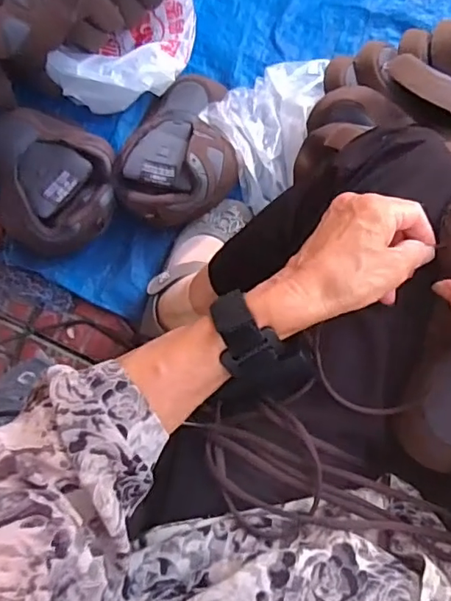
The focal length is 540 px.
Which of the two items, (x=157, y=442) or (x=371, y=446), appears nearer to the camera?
(x=157, y=442)

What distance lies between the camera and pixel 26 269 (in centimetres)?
77.5

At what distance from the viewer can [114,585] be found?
343 millimetres

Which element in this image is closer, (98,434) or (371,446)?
(98,434)

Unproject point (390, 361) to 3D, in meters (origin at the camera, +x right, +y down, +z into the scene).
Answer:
(0.120, 0.044, 0.380)

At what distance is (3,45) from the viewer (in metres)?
0.590

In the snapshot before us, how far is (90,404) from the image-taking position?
0.301m

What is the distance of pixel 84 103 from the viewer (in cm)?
77.5

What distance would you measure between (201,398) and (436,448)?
0.588 feet

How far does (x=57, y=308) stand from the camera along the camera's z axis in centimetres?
77.1

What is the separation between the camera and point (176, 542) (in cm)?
37.0

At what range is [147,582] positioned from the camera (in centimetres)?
35.6

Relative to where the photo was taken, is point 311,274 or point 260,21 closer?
point 311,274

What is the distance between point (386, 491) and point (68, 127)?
2.148ft

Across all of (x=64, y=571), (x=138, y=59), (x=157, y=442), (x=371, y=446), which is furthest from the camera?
(x=138, y=59)

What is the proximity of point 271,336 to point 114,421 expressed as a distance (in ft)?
0.323

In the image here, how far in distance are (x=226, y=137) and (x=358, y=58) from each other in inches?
8.12

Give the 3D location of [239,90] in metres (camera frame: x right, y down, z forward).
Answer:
(0.021, -0.297, 0.744)

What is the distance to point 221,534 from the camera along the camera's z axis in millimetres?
368

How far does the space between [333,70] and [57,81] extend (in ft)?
1.260

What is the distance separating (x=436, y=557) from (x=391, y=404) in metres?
0.106

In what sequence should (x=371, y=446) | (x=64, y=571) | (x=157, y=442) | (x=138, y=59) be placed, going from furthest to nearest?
(x=138, y=59) → (x=371, y=446) → (x=157, y=442) → (x=64, y=571)

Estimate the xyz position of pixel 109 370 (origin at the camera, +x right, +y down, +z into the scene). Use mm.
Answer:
(-64, 39, 312)
